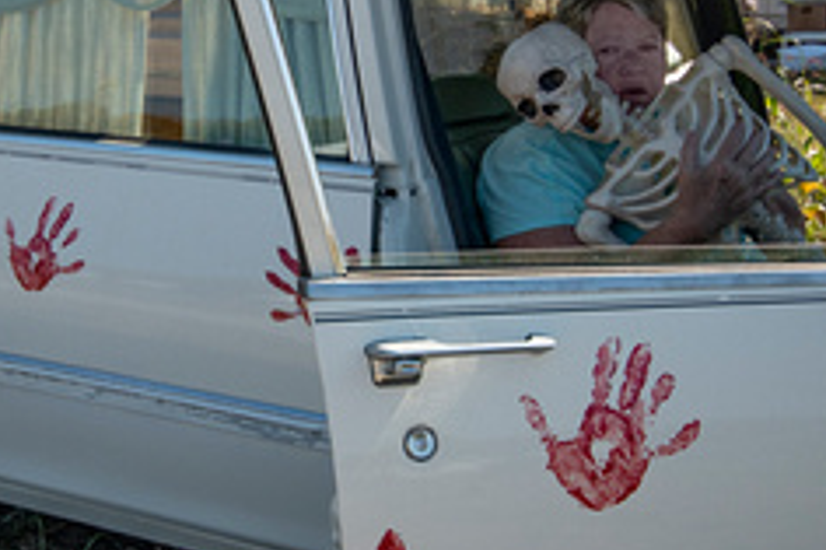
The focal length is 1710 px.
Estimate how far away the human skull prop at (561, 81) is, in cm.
310.2
